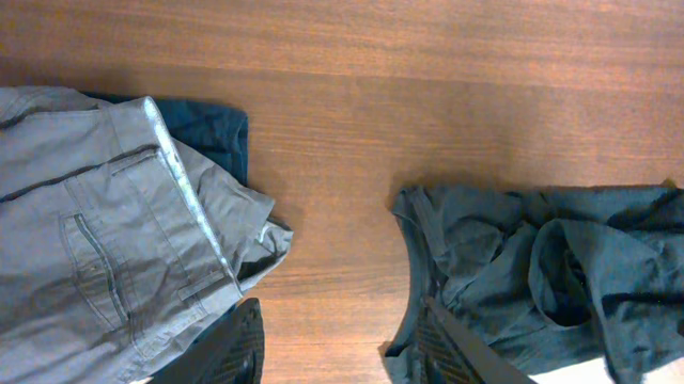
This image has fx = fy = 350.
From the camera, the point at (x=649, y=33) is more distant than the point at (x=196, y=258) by 14 cm.
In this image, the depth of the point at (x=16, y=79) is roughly 39 cm.
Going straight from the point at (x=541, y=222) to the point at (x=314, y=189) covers 29 cm.
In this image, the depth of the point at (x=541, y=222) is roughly 44 cm.
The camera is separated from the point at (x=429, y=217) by 42 cm.
